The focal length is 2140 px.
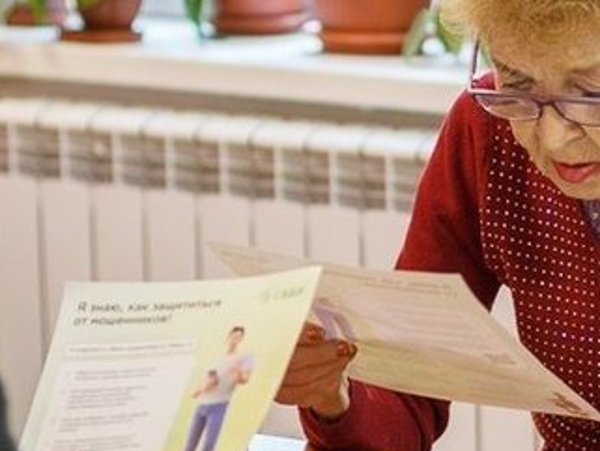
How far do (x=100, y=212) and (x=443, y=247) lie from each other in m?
1.26

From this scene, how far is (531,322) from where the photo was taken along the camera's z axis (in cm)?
197

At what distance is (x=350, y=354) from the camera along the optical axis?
180 centimetres

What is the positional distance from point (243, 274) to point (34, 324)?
1.64 m

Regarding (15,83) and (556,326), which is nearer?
(556,326)

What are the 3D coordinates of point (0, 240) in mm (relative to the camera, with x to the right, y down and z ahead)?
(-468, 23, 3348)

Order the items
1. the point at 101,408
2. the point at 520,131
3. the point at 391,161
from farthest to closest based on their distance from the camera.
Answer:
the point at 391,161 → the point at 520,131 → the point at 101,408

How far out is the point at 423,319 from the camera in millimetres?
1695

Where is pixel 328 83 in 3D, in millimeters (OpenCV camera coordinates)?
(39, -200, 3000)

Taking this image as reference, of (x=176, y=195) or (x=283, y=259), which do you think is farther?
(x=176, y=195)

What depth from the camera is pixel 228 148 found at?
3066 mm

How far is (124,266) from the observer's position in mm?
3214

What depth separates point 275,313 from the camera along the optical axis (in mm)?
1517

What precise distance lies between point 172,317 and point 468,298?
0.24 metres

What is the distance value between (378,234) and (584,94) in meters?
1.17

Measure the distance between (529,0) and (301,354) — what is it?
1.16 feet

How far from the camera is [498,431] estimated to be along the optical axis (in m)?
2.89

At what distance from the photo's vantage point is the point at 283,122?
304 cm

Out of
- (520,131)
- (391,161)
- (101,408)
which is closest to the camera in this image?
(101,408)

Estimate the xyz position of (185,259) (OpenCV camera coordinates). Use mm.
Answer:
(-168, 50, 3156)

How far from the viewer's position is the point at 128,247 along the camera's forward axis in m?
3.21

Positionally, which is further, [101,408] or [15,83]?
[15,83]

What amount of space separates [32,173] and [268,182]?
0.44 metres
